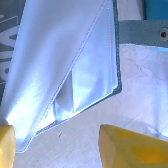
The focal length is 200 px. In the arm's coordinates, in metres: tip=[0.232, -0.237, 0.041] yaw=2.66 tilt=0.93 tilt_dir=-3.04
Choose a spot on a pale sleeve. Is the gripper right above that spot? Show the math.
Pale sleeve: at (62, 38)
Spot straight below the gripper: (38, 130)
Error right in the image ≈ 0.002 m
Error up in the image ≈ 0.045 m
Image right, in the arm's axes = (cos(yaw), sin(yaw)) = (cos(2.66), sin(2.66)) = (-0.886, 0.463)
Image up, in the arm's axes = (-sin(yaw), cos(yaw)) = (-0.463, -0.886)
Move = error right × image right + error up × image up = 0.002 × (-0.886, 0.463) + 0.045 × (-0.463, -0.886) = (-0.023, -0.039) m
Goal = tip + move = (0.232, -0.237) + (-0.023, -0.039) = (0.209, -0.276) m
Distance to move = √((-0.023)² + (-0.039)²) = 0.045 m
Lined up (within 0.02 m)? 0.045 ≥ 0.02, so no
